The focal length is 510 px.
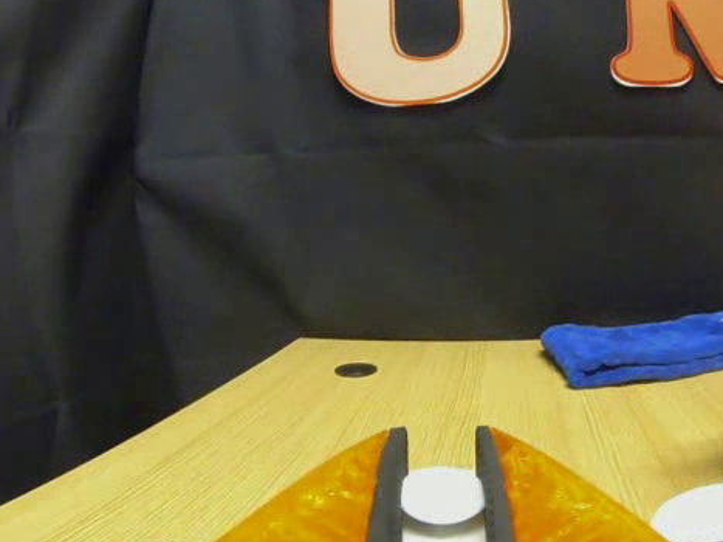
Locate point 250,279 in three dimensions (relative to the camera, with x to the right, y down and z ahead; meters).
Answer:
(-0.182, 0.018, 0.793)

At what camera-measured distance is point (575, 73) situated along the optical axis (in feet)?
1.887

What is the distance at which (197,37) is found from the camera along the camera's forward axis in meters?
0.712

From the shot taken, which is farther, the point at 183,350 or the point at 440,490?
the point at 183,350

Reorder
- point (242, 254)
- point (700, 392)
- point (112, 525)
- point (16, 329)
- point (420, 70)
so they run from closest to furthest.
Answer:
1. point (112, 525)
2. point (700, 392)
3. point (16, 329)
4. point (420, 70)
5. point (242, 254)

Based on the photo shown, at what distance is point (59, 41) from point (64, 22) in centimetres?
3.5

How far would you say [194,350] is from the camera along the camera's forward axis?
83.1 centimetres

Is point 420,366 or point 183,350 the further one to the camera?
point 183,350

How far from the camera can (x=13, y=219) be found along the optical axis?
0.525 metres

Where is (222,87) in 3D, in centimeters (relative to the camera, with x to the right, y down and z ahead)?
(-23.3, -32.4, 72.4)

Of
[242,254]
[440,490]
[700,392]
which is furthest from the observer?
[242,254]

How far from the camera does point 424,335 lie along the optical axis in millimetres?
744

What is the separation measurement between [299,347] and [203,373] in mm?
217

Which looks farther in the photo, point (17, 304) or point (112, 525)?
point (17, 304)

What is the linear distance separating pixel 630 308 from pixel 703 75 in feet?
1.306

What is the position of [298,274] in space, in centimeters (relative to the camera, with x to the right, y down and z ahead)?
(-10.1, 0.8, 77.6)

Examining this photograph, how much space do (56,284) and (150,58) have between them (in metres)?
0.453

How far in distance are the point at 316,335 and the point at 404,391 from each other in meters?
0.267

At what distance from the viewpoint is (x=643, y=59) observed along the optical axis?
536mm

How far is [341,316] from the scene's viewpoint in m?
0.774

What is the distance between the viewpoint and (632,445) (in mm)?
365

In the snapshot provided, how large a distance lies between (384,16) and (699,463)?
28.98 inches

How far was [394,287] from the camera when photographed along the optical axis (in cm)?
73.5
